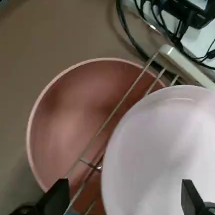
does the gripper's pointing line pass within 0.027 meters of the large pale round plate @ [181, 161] no
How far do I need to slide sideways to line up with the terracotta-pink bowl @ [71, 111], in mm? 98 left
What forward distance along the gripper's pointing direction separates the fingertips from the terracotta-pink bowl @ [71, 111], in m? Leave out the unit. 0.155
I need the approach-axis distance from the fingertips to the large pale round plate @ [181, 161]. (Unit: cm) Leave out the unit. 6.4
